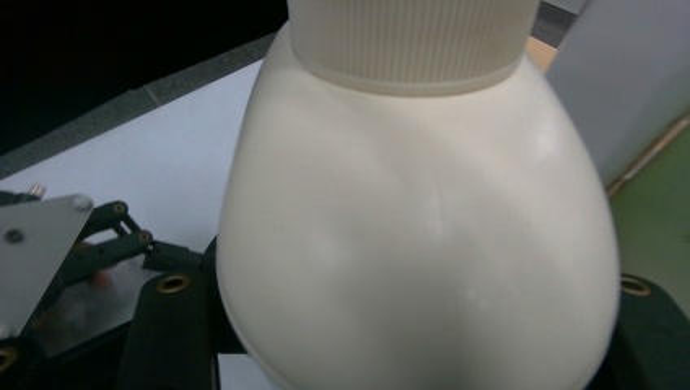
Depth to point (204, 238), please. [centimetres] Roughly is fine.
Maybe 26cm.
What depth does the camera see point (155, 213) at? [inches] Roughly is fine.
11in or so.
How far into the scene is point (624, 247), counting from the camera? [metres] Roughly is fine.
That's 0.15m.
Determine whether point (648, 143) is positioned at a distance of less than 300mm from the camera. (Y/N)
Y
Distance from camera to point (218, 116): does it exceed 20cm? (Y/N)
Y
